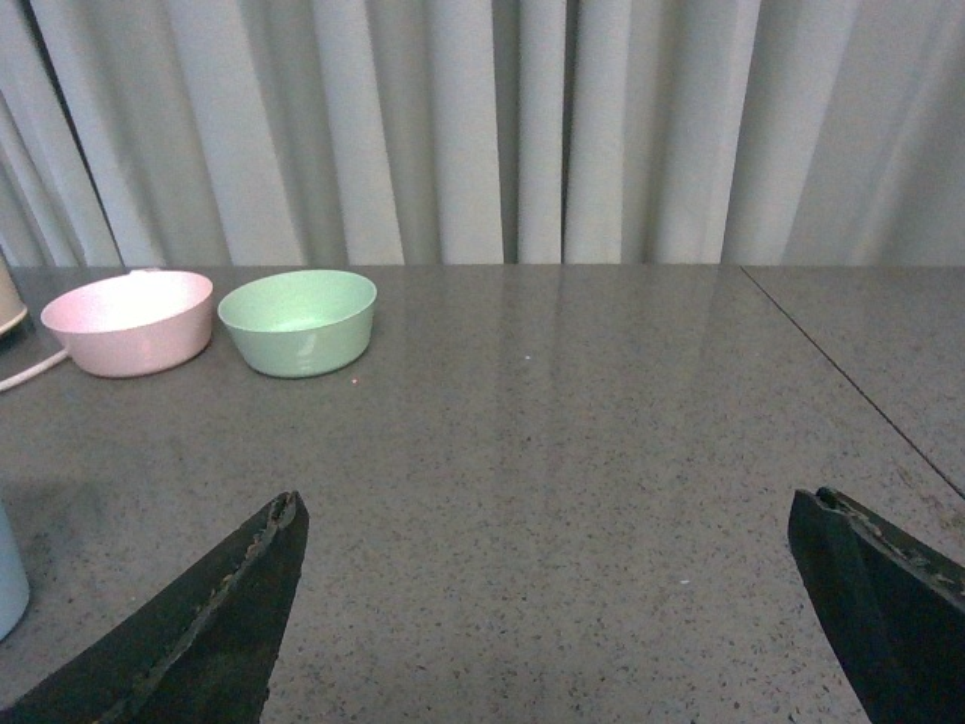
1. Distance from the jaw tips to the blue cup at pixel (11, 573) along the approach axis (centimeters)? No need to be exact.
11 cm
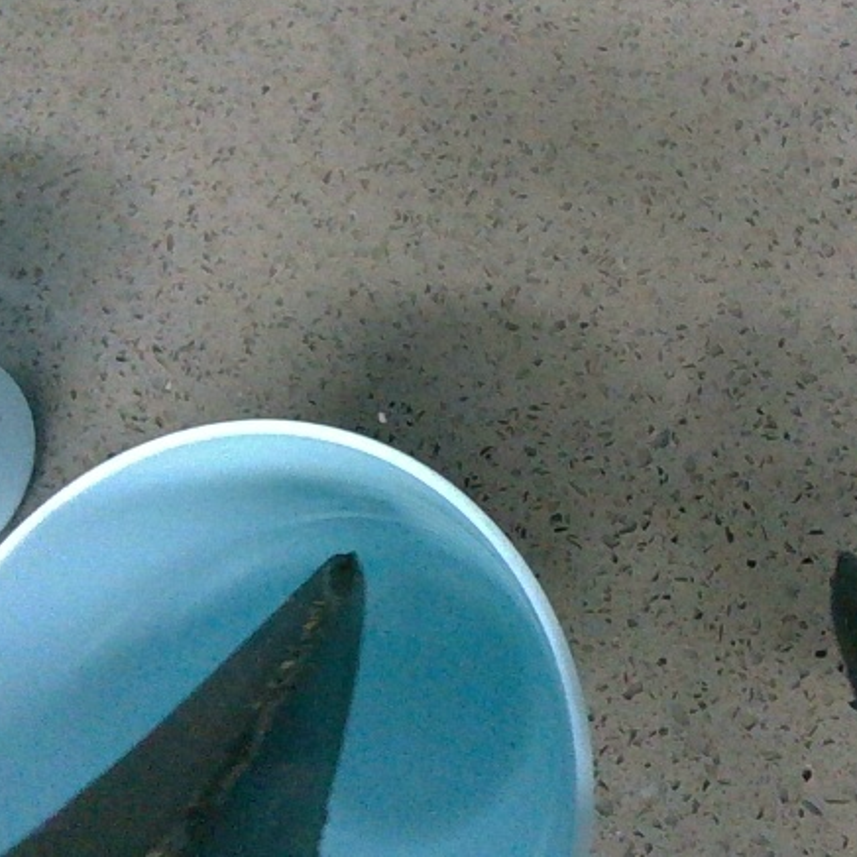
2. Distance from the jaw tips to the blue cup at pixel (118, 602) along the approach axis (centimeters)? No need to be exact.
1 cm
